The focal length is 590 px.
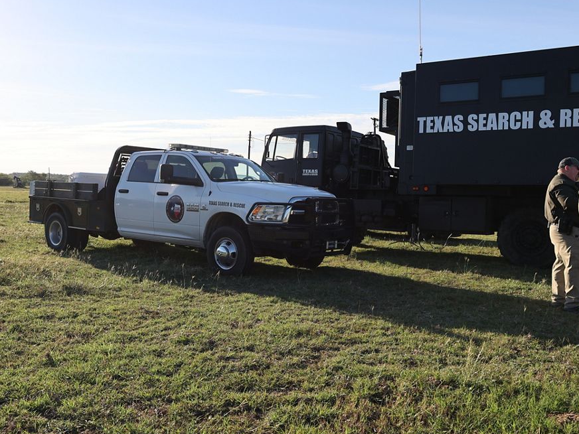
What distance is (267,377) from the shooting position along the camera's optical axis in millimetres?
4389

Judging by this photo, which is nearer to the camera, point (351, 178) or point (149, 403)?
point (149, 403)

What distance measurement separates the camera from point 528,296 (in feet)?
25.4

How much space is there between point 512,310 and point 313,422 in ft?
13.4

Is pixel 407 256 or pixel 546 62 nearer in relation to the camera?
pixel 546 62

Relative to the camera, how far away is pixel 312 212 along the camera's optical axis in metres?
8.53

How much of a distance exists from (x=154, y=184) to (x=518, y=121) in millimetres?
6240

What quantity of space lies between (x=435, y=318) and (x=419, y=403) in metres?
2.58

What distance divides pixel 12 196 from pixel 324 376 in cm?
3957

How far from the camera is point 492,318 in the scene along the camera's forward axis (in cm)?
646

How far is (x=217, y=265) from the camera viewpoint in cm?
887

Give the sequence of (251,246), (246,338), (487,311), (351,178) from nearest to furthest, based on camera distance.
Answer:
(246,338) → (487,311) → (251,246) → (351,178)

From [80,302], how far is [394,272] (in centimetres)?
509

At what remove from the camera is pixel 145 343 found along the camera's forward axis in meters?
5.28

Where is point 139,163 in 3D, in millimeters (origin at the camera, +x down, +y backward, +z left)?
(-938, -10333, 2627)

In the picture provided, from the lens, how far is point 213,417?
12.2 feet

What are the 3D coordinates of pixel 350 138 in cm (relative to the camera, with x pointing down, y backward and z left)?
(-171, -1270, -133)

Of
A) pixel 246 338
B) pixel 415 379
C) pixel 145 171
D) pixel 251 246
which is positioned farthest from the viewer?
pixel 145 171

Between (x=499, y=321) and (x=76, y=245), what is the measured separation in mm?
8213

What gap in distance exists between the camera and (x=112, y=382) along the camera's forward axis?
427cm

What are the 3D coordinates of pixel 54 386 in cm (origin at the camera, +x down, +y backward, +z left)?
(119, -414, 164)

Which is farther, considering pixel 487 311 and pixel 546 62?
pixel 546 62

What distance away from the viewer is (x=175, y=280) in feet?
27.8
